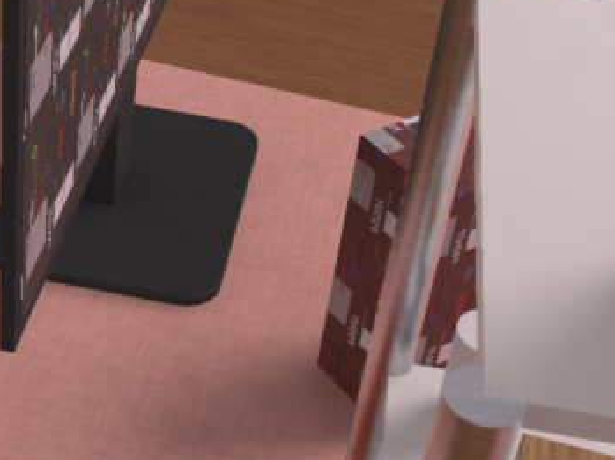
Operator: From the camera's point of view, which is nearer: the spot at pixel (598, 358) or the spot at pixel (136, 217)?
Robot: The spot at pixel (598, 358).
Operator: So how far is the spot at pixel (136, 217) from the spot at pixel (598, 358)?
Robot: 0.672 m.
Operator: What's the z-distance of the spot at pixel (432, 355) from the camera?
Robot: 0.858 m.
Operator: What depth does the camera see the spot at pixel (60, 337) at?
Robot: 0.907 m.
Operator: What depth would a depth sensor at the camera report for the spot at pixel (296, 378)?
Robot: 0.908 m.
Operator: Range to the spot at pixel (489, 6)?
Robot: 0.496 m.
